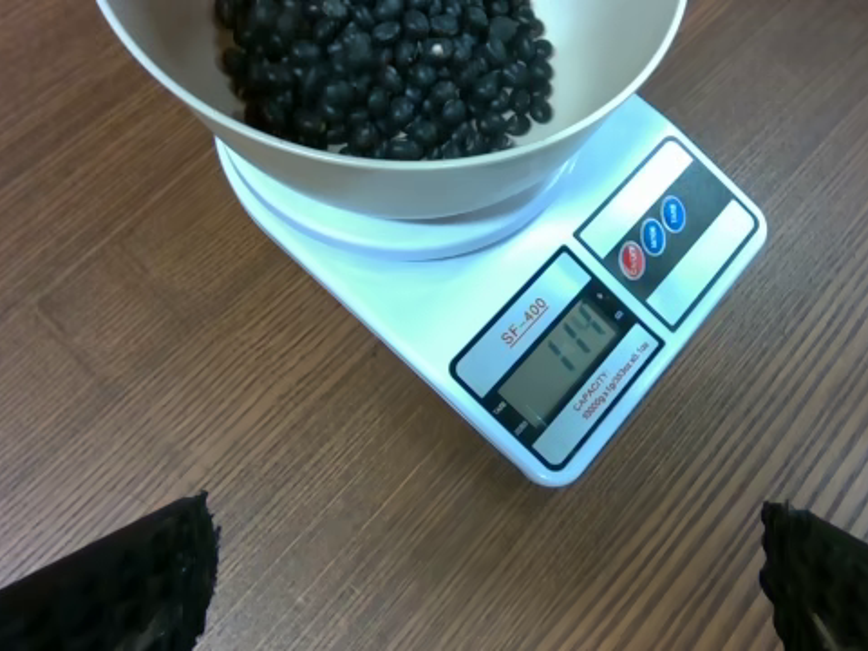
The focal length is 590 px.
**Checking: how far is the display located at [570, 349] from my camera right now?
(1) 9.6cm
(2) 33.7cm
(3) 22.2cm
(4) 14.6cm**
(3) 22.2cm

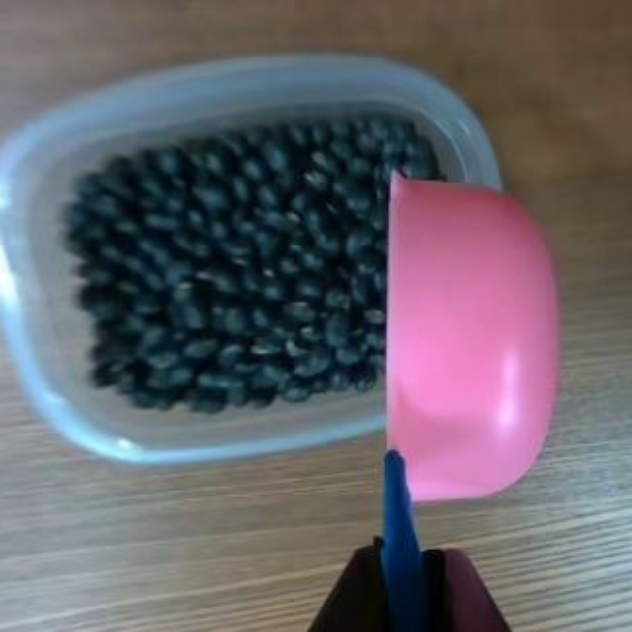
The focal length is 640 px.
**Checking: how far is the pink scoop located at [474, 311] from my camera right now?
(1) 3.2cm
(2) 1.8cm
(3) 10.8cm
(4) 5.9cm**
(3) 10.8cm

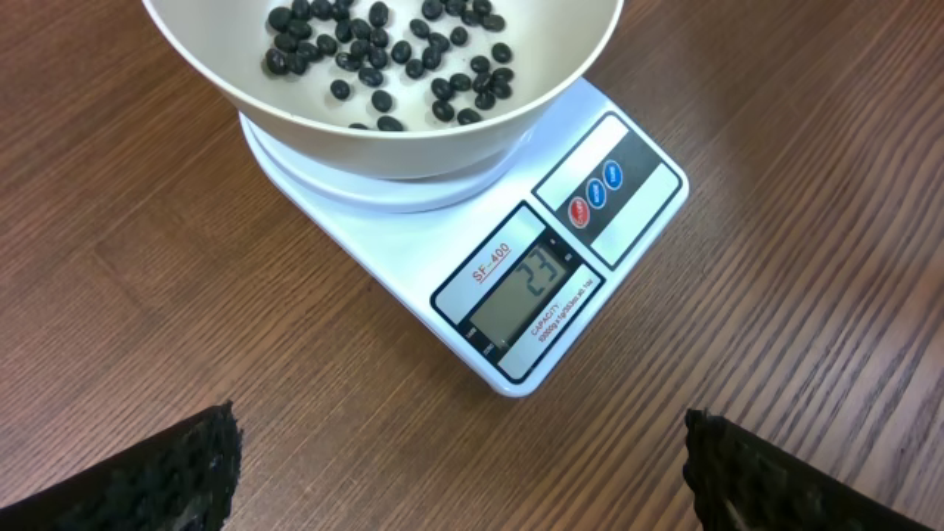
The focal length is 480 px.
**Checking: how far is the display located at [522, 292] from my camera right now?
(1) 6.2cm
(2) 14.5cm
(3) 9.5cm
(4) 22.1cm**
(4) 22.1cm

